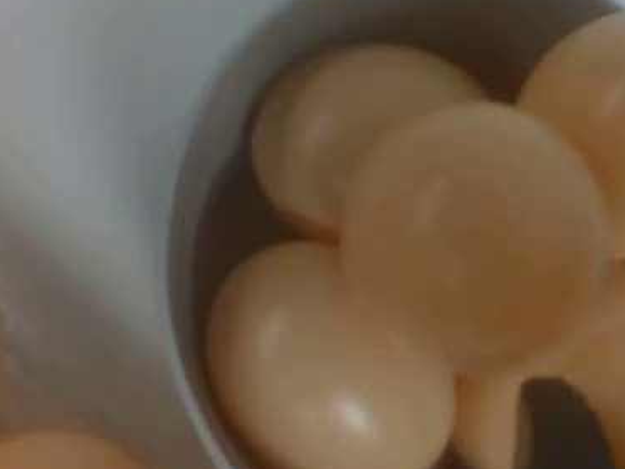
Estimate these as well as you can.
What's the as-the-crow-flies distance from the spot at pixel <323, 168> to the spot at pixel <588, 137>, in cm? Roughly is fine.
My estimate is 5cm.
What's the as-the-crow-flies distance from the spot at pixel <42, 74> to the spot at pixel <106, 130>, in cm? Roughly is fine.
My estimate is 2cm.
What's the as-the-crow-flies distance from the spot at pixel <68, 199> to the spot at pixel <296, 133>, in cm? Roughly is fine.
My estimate is 6cm.
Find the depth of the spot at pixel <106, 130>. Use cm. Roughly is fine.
Depth: 22cm.
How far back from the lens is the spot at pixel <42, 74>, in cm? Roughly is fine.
23cm.
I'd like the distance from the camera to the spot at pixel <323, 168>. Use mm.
I'd estimate 187mm.
